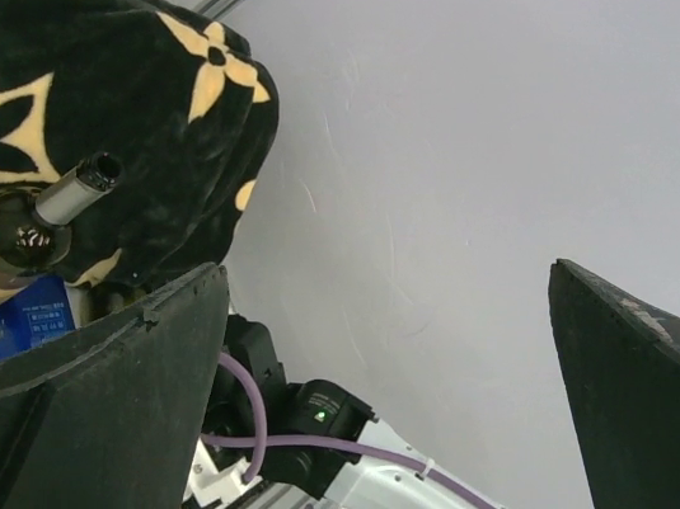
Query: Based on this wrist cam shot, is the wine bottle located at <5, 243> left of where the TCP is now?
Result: Yep
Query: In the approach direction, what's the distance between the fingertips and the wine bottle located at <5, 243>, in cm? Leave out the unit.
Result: 16.6
